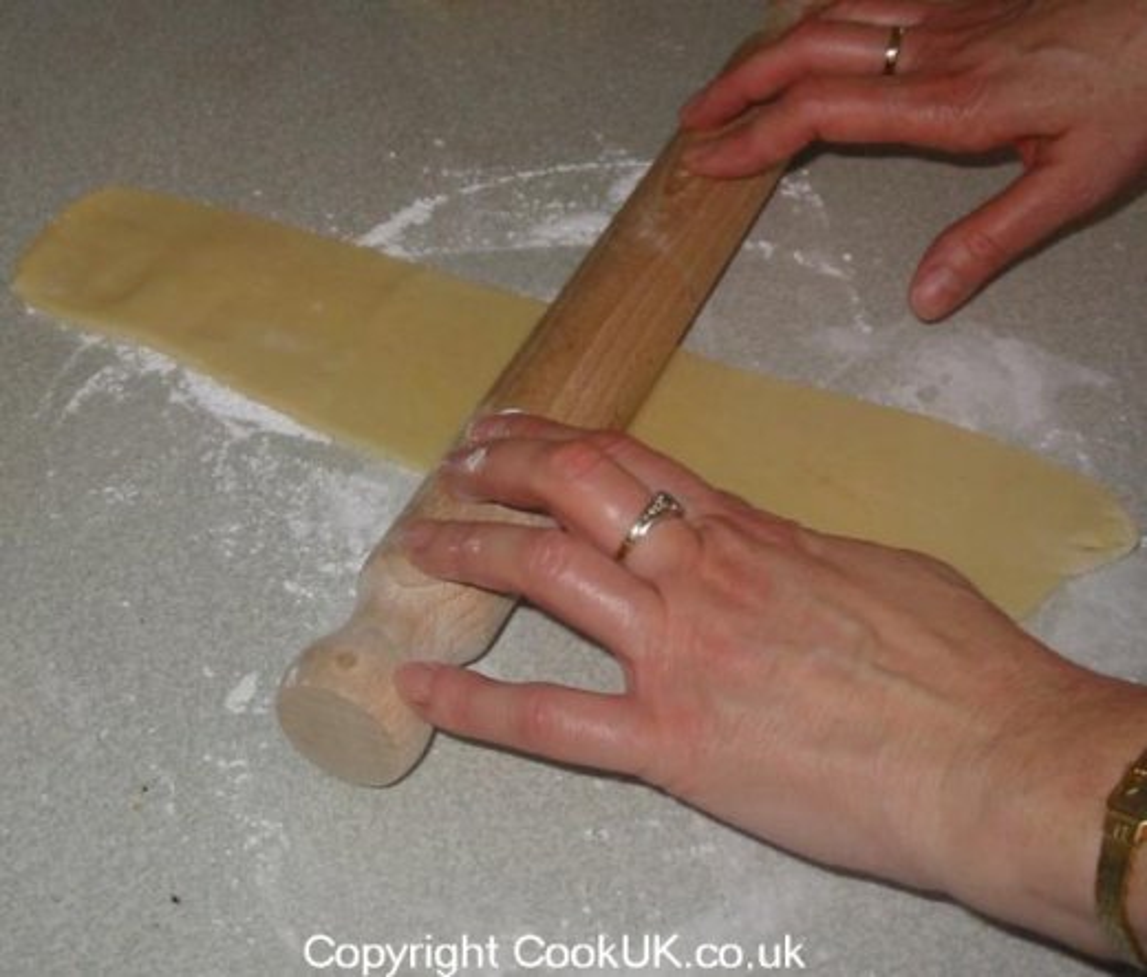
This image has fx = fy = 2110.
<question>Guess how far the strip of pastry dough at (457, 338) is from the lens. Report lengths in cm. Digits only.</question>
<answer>62.3</answer>
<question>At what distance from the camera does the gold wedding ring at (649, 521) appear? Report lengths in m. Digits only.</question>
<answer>0.496</answer>
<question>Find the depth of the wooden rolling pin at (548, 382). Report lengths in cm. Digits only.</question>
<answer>55.0</answer>
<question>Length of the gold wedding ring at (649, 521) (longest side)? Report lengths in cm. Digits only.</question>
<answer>2.0</answer>
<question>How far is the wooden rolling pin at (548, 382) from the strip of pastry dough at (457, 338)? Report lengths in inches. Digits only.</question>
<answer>3.2</answer>
